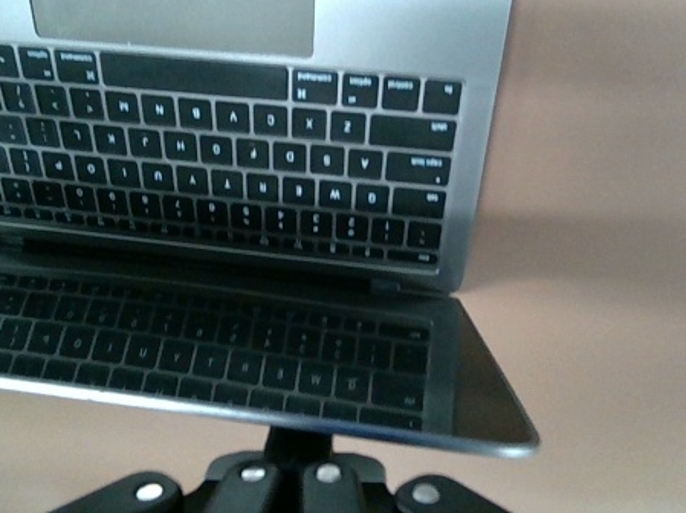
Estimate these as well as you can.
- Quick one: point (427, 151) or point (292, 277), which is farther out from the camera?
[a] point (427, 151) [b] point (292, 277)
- b
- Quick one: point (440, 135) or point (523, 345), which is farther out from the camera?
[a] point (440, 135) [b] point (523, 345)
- b
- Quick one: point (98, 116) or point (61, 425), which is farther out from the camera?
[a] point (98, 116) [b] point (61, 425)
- b
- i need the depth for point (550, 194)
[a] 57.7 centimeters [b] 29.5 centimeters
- b
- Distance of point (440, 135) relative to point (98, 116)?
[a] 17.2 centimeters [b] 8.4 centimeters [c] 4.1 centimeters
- a
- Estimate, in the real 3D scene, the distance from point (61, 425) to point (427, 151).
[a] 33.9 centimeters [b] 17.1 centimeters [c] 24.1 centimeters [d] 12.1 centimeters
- a
